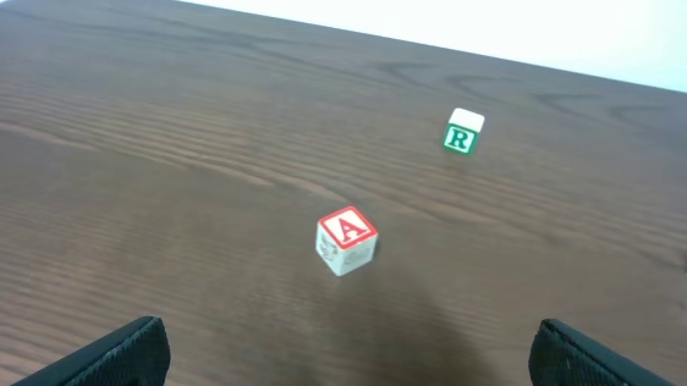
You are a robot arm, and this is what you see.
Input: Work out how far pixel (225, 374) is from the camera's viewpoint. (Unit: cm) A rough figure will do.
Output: 22 centimeters, roughly.
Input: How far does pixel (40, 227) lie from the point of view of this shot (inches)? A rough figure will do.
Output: Roughly 11 inches from the viewpoint.
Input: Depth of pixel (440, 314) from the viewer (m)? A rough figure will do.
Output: Somewhere near 0.26 meters.
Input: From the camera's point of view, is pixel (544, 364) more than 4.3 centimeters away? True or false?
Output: true
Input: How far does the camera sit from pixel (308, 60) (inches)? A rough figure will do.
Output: It's 20 inches away.
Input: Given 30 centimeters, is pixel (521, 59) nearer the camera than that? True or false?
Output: false
